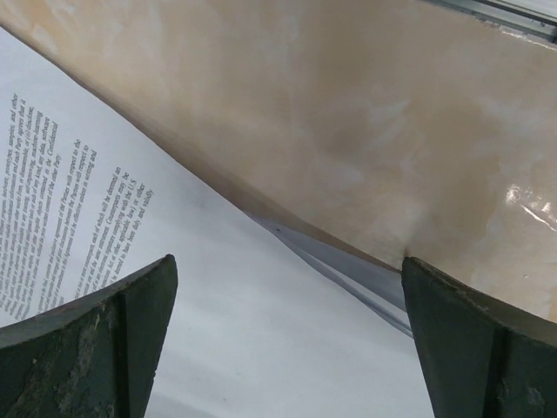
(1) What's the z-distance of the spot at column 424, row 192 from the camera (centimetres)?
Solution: About 13.4cm from the camera.
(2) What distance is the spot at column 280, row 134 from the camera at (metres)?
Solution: It's roughly 0.143m from the lens.
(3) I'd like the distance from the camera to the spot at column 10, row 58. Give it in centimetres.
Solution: 17.0cm, roughly.
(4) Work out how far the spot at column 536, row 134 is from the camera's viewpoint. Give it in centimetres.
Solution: It's roughly 11.3cm from the lens.
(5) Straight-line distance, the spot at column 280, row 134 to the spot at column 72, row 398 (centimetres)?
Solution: I'd say 10.2cm.
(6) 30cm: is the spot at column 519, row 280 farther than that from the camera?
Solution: No.
